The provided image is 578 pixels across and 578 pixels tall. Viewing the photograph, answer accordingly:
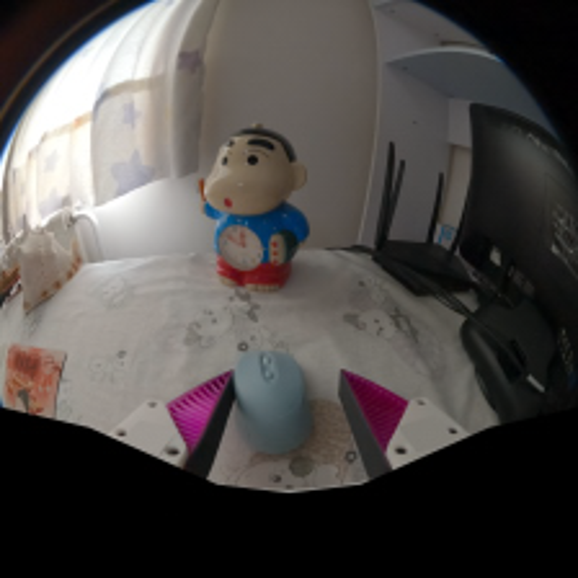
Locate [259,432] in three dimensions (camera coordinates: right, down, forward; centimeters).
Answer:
(-2.0, 9.6, 12.7)

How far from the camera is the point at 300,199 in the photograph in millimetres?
573

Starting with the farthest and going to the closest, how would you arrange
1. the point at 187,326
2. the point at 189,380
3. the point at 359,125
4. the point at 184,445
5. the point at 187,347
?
the point at 359,125 > the point at 187,326 > the point at 187,347 > the point at 189,380 > the point at 184,445

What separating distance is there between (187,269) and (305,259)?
20.5 cm

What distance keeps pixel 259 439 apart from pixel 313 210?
56.7cm

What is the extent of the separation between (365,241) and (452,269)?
0.304m

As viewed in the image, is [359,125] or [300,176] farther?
[359,125]

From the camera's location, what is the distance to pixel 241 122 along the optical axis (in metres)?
0.437

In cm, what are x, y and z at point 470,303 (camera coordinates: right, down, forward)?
(34.5, 2.9, 32.3)

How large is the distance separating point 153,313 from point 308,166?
0.491 m

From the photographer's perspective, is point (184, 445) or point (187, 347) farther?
point (187, 347)

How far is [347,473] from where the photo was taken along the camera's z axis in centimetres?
12.8

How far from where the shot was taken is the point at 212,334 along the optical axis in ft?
0.793

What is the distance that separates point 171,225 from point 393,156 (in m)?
0.569

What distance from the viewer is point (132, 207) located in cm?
50.3

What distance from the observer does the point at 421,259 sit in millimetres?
368

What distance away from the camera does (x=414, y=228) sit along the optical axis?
60.9cm

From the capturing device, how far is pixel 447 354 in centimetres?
23.1

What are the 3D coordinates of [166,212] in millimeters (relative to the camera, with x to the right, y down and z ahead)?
(-341, -209, 536)

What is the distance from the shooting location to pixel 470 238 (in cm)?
29.4

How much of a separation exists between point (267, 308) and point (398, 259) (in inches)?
9.55

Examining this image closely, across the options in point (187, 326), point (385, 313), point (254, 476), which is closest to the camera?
point (254, 476)

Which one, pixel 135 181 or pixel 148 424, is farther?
pixel 135 181
